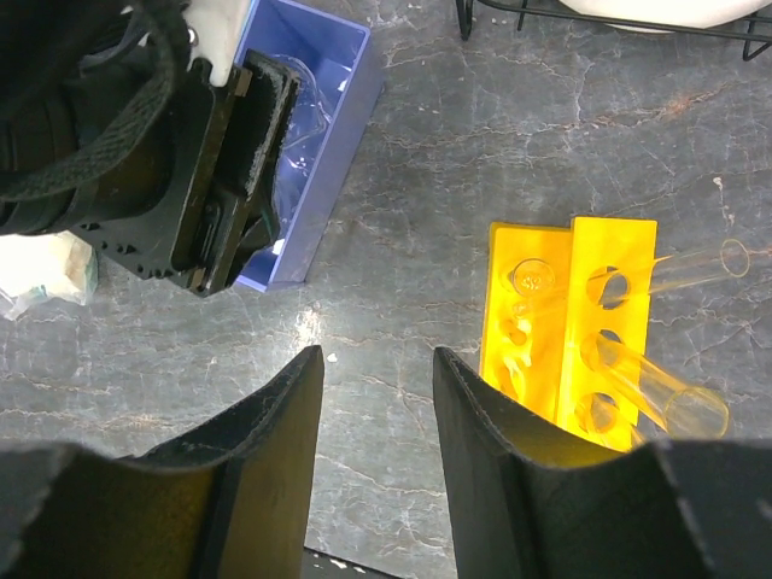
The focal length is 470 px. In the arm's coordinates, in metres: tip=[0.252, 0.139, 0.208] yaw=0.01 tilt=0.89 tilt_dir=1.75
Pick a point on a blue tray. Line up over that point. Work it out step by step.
Blue tray: pixel (331, 45)
Going straight down, the gripper lands at: (435, 320)
Gap right in the image ≈ -0.063 m
Gap up in the image ≈ 0.187 m
Image right, in the arm's axes = (cos(yaw), sin(yaw)) = (cos(0.01), sin(0.01)) = (1.000, 0.010)
Image up, in the arm's axes = (-sin(yaw), cos(yaw)) = (-0.010, 1.000)
Move = gap right * image right + gap up * image up = -0.063 * (1.000, 0.010) + 0.187 * (-0.010, 1.000) = (-0.065, 0.186) m
Target = tip + move = (0.252, 0.139) + (-0.065, 0.186) = (0.187, 0.325) m
Distance to move = sqrt((-0.065)^2 + 0.186^2) = 0.197 m
Already lined up (within 0.02 m)? 0.197 >= 0.02, so no
